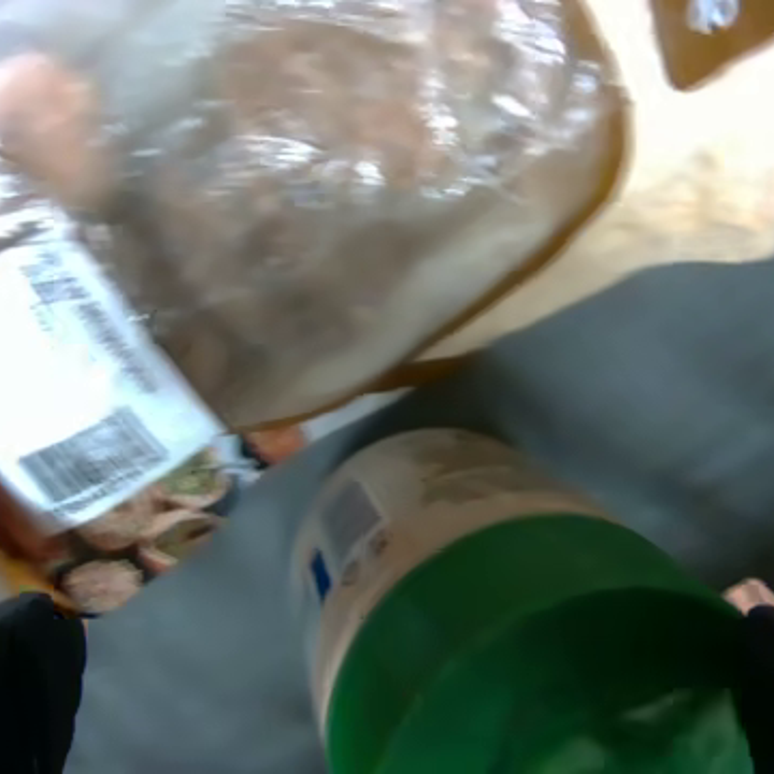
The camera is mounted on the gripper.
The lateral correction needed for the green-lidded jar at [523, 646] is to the right.
